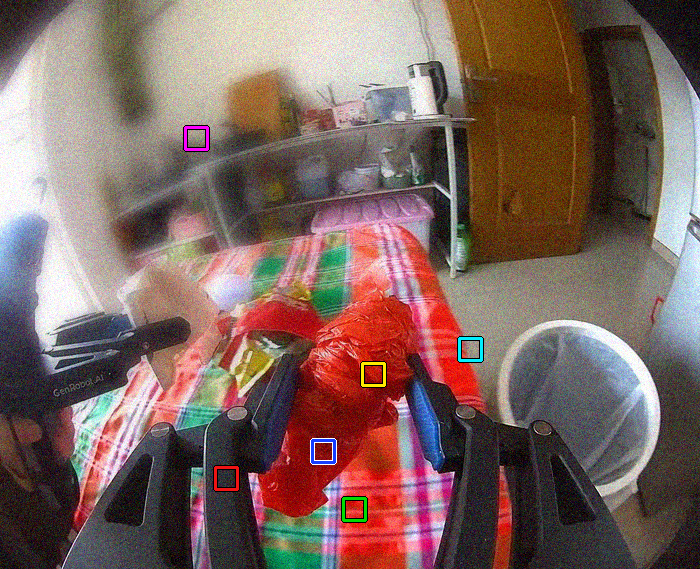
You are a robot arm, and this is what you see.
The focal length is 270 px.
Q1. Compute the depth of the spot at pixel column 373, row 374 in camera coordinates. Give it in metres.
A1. 0.100

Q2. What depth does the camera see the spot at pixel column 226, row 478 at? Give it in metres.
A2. 0.049

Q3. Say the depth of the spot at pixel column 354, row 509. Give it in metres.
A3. 0.135

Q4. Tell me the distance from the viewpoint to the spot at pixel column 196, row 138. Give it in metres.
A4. 1.205

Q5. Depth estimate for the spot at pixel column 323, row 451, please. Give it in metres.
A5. 0.098

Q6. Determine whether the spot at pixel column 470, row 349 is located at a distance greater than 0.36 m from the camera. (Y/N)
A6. Y.

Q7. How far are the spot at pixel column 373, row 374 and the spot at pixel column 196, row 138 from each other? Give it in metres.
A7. 1.710

